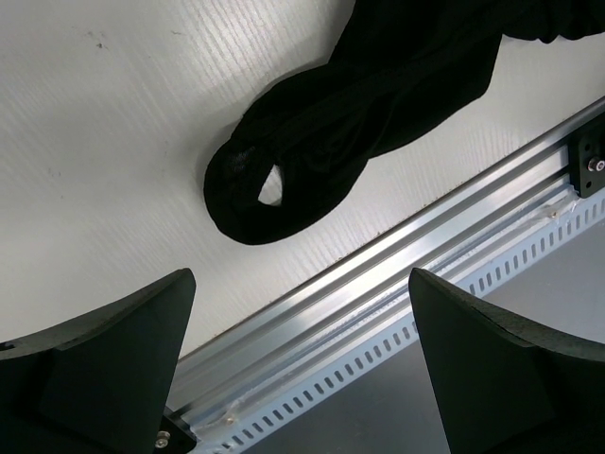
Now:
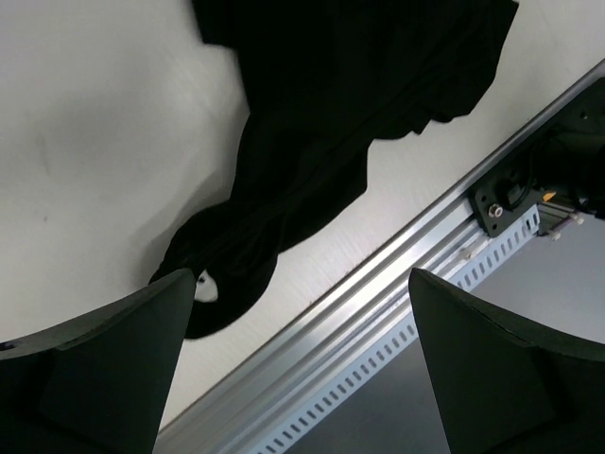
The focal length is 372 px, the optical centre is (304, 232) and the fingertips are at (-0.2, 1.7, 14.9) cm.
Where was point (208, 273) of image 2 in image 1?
[279, 167]
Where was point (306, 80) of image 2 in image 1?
out of view
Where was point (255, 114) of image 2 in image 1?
out of view
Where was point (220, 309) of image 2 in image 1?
[283, 215]
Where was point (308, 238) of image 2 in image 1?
[401, 147]
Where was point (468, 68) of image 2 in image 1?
out of view
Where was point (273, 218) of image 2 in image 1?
[384, 95]
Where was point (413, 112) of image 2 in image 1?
[559, 2]
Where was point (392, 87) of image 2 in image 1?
out of view
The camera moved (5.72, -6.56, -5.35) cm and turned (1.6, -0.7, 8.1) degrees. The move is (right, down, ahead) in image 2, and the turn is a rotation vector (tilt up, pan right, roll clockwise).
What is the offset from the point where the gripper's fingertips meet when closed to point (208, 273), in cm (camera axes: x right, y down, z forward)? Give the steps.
In image 1: (279, 167)
Lens distortion: small
Without the rotation = (279, 167) rotated by (-1.6, 0.7, -8.1) degrees = (276, 181)
Disparity in y = 181 - 273 = -92 px
Pixels from centre = 181 - 232 = -51 px
Depth = (focal length * move down - pixels from centre * move ahead) / disparity = (372 * (-6.56) - (-51) * (-5.35)) / (-92) = (-2440.32 - 272.85) / (-92) = -2713.17 / (-92) = 29.5 cm
Right of the camera = (x - centre x) * depth / focal length = (208 - 304) * 29.5 / 372 = -7.6 cm
Down from the camera = (y - centre y) * depth / focal length = (273 - 232) * 29.5 / 372 = 3.3 cm
Offset = (right, down, depth) - fingertips = (-7.6, 3.3, 29.5) - (-0.2, 1.7, 14.9) = (-7.4, 1.6, 14.6) cm
If I closed now, would that point be between the fingertips? no
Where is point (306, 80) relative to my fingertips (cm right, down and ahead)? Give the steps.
In image 1: out of view, so can't triangulate
Depth ~ 23.2 cm
Right of the camera = (x - centre x) * depth / focal length = (306 - 304) * 23.2 / 372 = 0.1 cm
Down from the camera = (y - centre y) * depth / focal length = (80 - 232) * 23.2 / 372 = -9.5 cm
Offset = (right, down, depth) - fingertips = (0.1, -9.5, 23.2) - (-0.2, 1.7, 14.9) = (0.3, -11.2, 8.3) cm
If I closed now, would that point be between the fingertips? no
